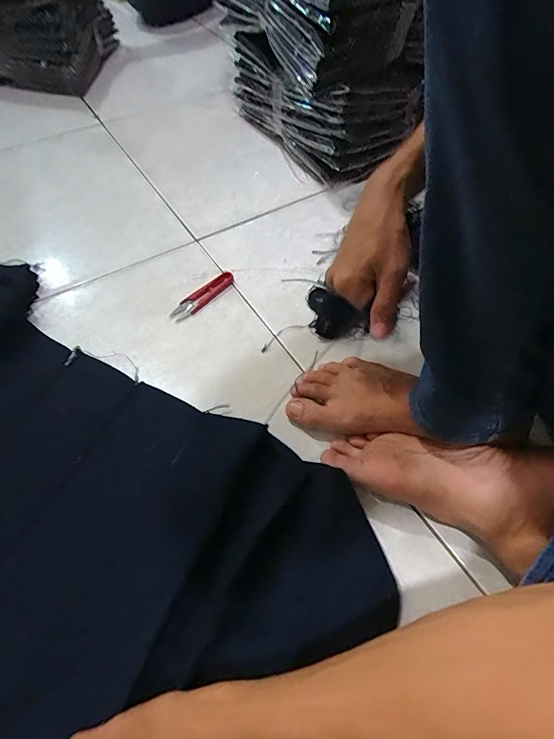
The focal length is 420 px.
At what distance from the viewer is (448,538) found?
0.392 m

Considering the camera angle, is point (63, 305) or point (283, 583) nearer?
point (283, 583)

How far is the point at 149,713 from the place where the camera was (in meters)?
0.271

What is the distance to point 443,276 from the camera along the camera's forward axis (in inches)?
11.39

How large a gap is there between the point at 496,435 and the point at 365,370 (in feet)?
0.479

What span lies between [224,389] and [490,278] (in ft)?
0.944

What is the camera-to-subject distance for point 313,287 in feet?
1.805

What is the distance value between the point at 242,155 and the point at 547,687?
0.790 m

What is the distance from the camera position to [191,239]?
612mm

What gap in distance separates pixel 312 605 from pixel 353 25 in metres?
0.636

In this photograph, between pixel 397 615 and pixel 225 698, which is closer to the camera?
pixel 225 698

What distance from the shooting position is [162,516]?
383mm

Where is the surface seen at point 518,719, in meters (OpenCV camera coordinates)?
(0.103, 0.149, 0.177)

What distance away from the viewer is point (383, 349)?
0.502m

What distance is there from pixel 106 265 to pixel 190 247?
11.7 centimetres

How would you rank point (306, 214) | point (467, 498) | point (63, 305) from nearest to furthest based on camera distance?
point (467, 498) → point (63, 305) → point (306, 214)

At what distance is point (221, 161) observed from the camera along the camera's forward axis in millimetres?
732

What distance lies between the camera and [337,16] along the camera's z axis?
485 millimetres

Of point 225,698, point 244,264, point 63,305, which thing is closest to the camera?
point 225,698

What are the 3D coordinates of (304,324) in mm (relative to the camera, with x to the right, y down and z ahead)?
(35, -56, 524)

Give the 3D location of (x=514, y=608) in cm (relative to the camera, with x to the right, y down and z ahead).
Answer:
(11.9, 12.0, 20.9)

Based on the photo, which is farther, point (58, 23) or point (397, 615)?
point (58, 23)

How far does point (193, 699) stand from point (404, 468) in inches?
9.21
